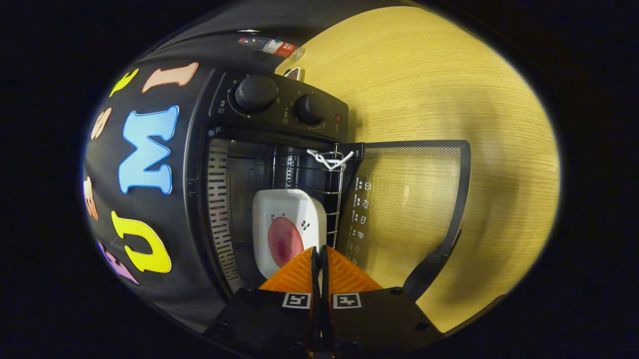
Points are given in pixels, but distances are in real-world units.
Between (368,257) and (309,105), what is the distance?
0.210m

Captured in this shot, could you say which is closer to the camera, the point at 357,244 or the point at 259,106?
the point at 259,106

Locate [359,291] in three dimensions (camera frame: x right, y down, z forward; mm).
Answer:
(20, 69, 73)

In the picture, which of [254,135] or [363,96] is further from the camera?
[363,96]

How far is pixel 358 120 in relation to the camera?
0.206 meters

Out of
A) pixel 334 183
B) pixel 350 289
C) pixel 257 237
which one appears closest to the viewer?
pixel 350 289

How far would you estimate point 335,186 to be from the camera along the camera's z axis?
18.5 cm

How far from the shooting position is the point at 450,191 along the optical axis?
0.119 metres

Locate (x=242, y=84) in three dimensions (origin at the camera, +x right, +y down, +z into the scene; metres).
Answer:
(-0.062, -0.089, 0.090)

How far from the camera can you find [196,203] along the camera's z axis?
9.4 cm

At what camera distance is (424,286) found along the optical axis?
0.356 ft

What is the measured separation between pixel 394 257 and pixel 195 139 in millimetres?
235

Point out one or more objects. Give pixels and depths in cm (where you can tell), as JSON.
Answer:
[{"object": "toaster oven", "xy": [279, 107], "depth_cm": 12.6}, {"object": "wood-grain table", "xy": [449, 89]}]

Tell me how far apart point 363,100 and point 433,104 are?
101mm

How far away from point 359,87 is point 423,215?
215 mm

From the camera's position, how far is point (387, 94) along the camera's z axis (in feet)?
0.546

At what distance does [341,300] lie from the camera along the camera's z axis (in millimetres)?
58

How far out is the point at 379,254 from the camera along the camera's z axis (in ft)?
0.580
